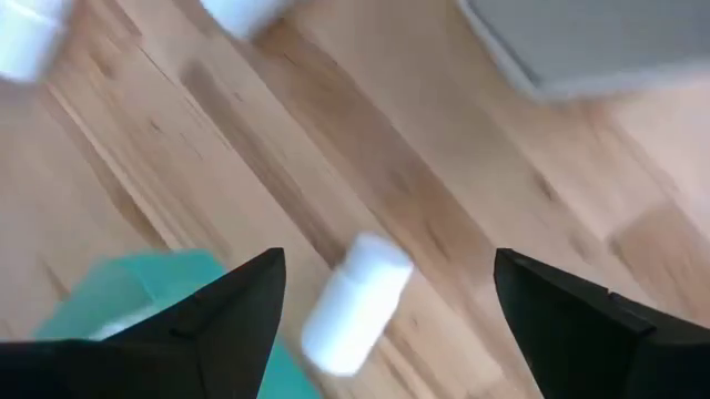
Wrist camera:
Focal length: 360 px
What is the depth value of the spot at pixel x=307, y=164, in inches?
I'd say 8.9 inches.
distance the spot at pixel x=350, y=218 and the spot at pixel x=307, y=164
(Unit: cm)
Somewhere around 4.4 centimetres.
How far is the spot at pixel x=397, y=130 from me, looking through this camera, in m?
Close to 0.212 metres.
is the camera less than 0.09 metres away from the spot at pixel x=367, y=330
no
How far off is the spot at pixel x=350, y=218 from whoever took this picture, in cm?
Around 22.4 centimetres.
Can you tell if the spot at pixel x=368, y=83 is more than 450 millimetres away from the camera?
no
